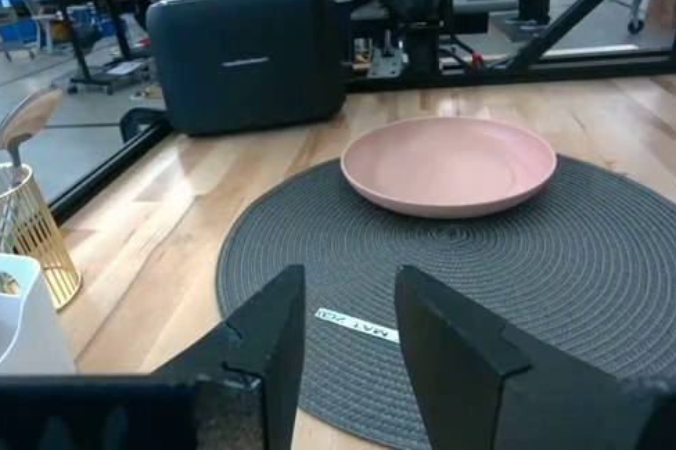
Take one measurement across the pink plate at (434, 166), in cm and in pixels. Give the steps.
True span ~ 18.6 cm
Edge pixels: (342, 168), (554, 168)
Apparent span = 554 - 342 = 212 px
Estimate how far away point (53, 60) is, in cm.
474.4
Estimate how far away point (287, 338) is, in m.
0.07
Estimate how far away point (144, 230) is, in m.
0.43
